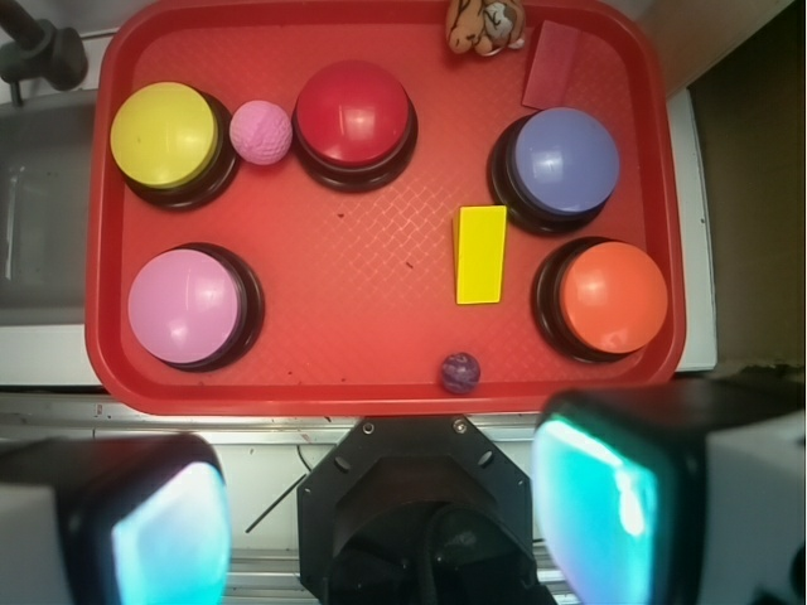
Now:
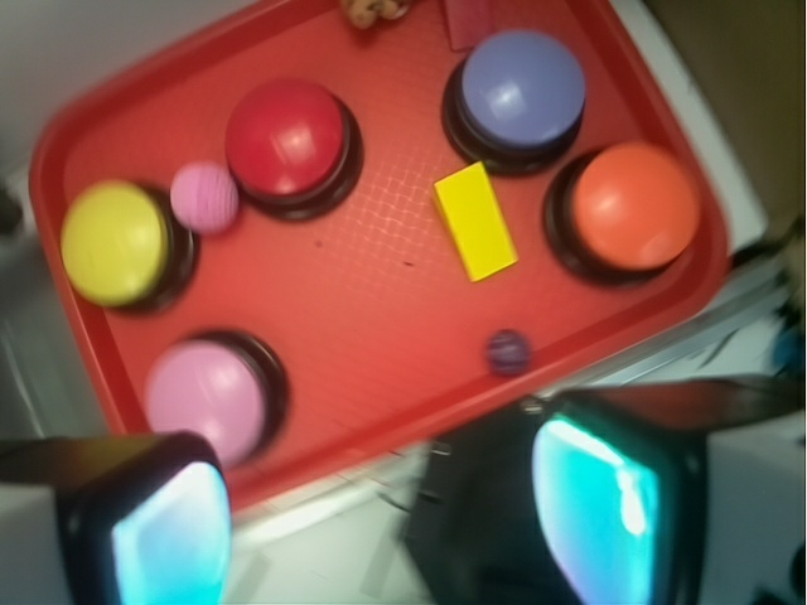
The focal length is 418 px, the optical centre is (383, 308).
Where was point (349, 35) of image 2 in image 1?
[441, 53]
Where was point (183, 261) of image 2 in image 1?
[217, 178]
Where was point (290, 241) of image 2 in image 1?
[317, 202]
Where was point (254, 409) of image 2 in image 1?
[224, 332]
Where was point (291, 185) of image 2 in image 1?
[339, 156]
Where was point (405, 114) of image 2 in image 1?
[460, 139]
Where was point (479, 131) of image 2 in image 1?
[515, 181]
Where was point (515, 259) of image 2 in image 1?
[498, 299]
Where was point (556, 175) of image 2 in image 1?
[561, 246]
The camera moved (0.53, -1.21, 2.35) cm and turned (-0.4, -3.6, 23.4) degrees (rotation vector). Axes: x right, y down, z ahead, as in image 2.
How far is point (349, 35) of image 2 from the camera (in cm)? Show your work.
In image 1: (441, 53)
Lens distortion: too large to triangulate
Estimated depth ≈ 27.6 cm
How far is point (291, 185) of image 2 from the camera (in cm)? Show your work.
In image 1: (339, 156)
Lens distortion: small
Corrected for the turn = (339, 156) rotated by (0.4, 3.6, -23.4) degrees = (308, 179)
Shift in x = 308 - 291 = 17 px
Pixels from centre = 308 - 383 = -75 px
Depth = (focal length · move right - pixels from centre · move ahead) / shift = (418 · 0.53 - (-75) · 2.35) / 17 = (221.54 - (-176.25)) / 17 = 397.79 / 17 = 23.4 cm
